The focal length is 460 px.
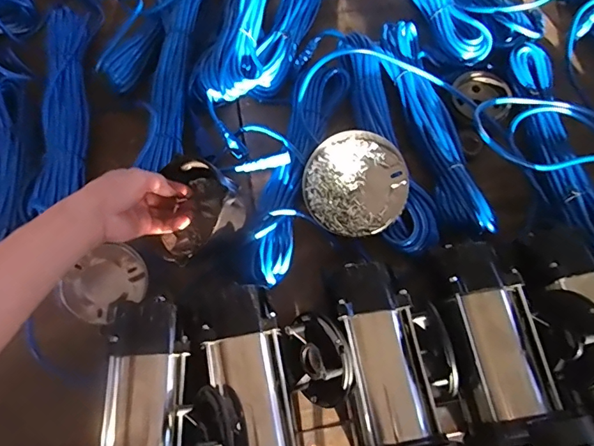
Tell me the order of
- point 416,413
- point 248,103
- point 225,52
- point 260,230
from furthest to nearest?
point 248,103, point 225,52, point 260,230, point 416,413

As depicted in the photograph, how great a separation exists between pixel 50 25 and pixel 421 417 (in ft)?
2.460

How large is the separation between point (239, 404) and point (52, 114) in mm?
489

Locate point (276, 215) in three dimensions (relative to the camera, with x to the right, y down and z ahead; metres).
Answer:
(-0.026, -0.010, 0.590)

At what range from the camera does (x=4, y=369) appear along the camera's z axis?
559 mm

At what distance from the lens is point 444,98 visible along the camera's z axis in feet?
2.229

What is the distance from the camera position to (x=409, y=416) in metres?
0.480

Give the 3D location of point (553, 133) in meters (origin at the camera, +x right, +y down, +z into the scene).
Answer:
(0.370, -0.129, 0.658)

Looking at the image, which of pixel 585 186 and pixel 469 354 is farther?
pixel 585 186

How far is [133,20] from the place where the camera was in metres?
0.712

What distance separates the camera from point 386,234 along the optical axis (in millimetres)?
604

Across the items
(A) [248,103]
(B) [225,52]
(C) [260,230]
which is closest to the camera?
(C) [260,230]

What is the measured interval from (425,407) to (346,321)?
11.9cm

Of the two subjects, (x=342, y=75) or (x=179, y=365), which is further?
(x=342, y=75)

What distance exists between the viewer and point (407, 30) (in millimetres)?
720

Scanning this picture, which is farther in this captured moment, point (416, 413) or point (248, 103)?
point (248, 103)

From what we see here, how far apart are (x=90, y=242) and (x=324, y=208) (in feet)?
0.939

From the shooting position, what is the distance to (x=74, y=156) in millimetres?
660

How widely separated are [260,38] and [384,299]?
0.453 metres

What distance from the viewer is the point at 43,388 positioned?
0.572 meters

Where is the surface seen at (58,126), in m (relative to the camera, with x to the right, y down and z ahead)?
(-0.346, -0.140, 0.663)

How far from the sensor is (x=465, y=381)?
1.685 ft

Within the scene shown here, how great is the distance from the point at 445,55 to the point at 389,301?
0.436 m
